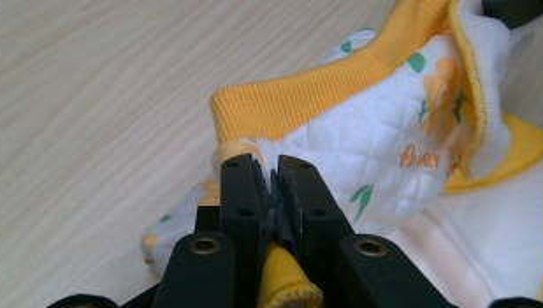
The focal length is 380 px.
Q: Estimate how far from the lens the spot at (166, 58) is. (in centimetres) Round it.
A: ~25 cm
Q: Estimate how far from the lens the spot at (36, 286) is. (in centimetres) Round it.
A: ~16 cm
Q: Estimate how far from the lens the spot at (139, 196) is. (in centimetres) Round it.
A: ~19 cm
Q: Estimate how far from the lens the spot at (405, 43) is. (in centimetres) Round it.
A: ~14 cm
